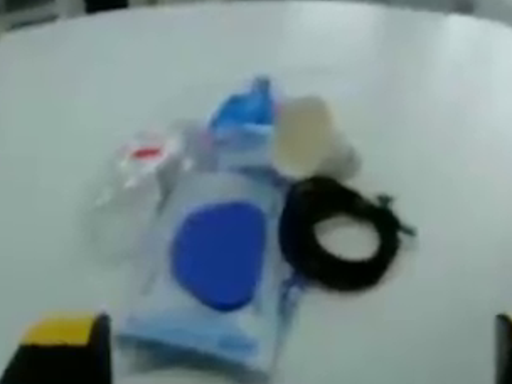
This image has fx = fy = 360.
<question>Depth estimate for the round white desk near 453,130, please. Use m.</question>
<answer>0.511 m</answer>
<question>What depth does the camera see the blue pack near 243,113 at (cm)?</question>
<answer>41.8 cm</answer>
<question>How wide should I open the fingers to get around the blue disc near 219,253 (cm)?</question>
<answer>7.1 cm</answer>
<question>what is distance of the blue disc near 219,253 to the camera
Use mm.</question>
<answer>270 mm</answer>
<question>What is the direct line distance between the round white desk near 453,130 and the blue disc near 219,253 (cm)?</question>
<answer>40.4 cm</answer>
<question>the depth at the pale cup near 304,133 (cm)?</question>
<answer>31.2 cm</answer>
